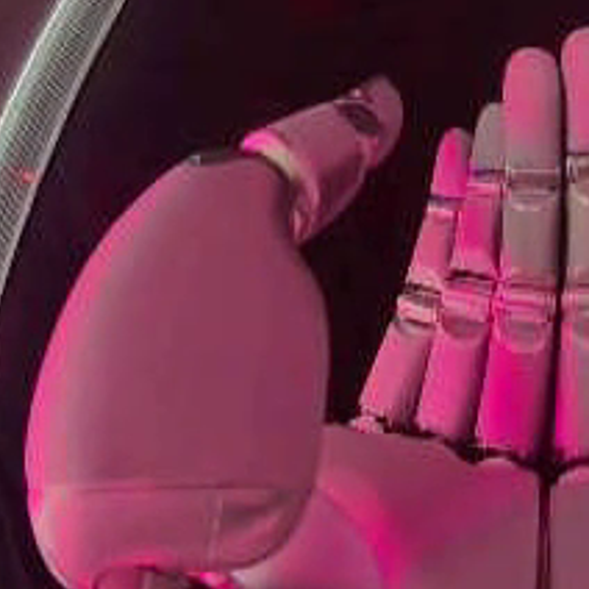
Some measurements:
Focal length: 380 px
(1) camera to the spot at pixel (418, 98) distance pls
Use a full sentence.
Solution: Seen from the camera, the spot at pixel (418, 98) lies at a depth of 0.593 m.
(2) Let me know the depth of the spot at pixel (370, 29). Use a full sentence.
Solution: In camera coordinates, the spot at pixel (370, 29) has a depth of 0.670 m.
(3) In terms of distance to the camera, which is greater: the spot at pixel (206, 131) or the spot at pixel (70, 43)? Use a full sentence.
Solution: Seen from the camera, of the spot at pixel (206, 131) and the spot at pixel (70, 43) the further one is the spot at pixel (70, 43).
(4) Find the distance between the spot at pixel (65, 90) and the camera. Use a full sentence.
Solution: The spot at pixel (65, 90) lies at roughly 1.068 m from the camera.
